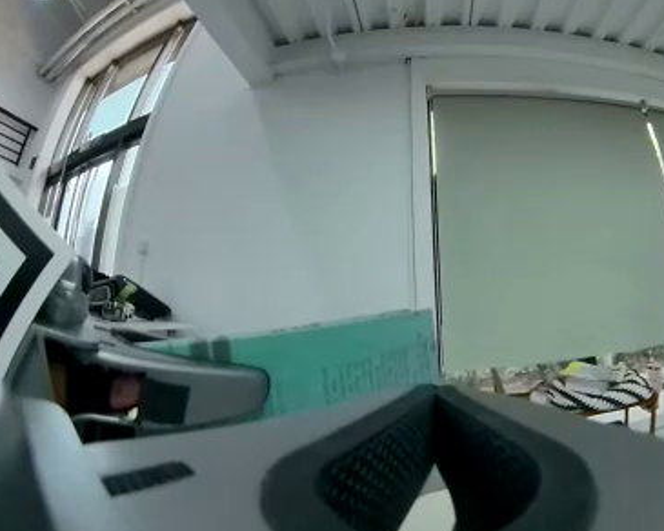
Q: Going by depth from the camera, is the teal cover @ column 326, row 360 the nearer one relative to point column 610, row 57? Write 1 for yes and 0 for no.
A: 1
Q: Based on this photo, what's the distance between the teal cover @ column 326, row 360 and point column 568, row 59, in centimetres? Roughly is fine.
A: 230 centimetres
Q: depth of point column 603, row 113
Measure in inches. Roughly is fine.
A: 46 inches
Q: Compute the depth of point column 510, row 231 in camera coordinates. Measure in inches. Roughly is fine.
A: 53 inches
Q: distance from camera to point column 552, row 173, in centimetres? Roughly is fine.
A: 128 centimetres
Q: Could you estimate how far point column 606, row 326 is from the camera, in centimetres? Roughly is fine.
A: 106 centimetres
